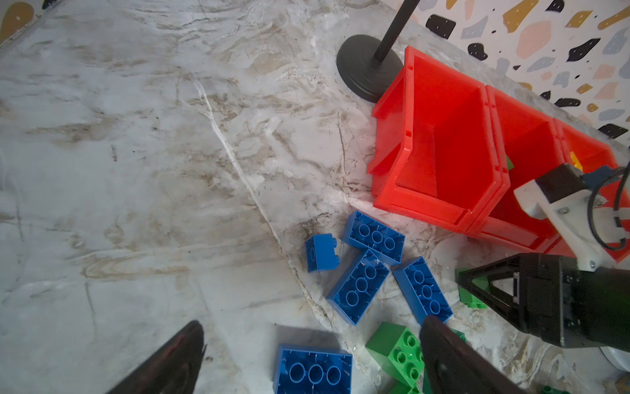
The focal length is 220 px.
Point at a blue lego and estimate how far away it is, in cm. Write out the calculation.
Location: (353, 293)
Edge pixels: (343, 274), (374, 297)
Size in the image = √((374 - 343)² + (297 - 274)²) = 39 px
Actual size ≈ 3.7 cm
Distance from the camera = focal length × actual size / size in the image = 220 × 3.7 / 39 = 20.9 cm
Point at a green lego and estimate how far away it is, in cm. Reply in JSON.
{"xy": [392, 346], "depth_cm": 19.4}
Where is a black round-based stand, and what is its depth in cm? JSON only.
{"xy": [368, 64], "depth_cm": 32.6}
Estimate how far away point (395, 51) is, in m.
0.389
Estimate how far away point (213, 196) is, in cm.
22.5
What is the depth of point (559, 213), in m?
0.199
